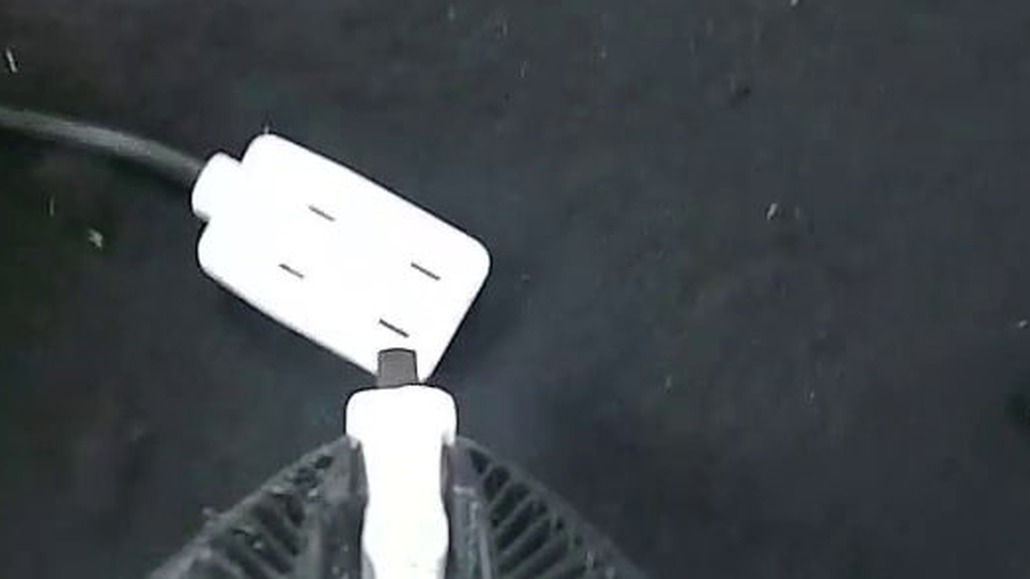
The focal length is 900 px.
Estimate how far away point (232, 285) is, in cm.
16.7
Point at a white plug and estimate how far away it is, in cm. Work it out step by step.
Pixel: (354, 267)
Opposite edges: (199, 181), (458, 325)
Size in pixels = √((458 − 199)² + (325 − 181)²) = 296 px
Physical size ≈ 5.6 cm
Depth = focal length × physical size / size in pixels = 900 × 5.6 / 296 = 17.0 cm
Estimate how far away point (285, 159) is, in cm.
16.7
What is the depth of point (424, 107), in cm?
18.2
